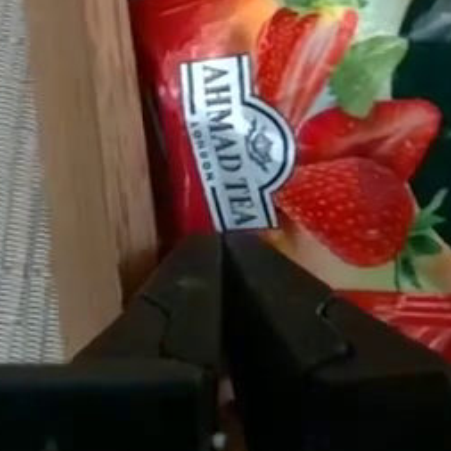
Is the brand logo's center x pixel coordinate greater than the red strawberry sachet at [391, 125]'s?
no

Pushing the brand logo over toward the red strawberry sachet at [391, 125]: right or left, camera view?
right

